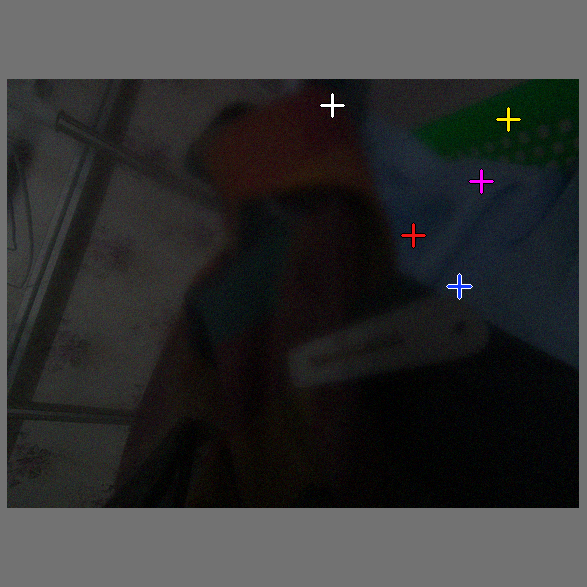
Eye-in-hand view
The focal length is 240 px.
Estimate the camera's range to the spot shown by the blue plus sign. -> About 0.137 m.
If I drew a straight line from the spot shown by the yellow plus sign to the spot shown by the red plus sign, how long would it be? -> About 0.070 m.
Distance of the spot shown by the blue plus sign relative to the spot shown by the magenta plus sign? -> About 0.051 m.
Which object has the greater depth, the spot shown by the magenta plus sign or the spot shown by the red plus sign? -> The spot shown by the red plus sign.
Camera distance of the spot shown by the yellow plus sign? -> About 0.139 m.
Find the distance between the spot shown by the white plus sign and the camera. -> About 0.072 m.
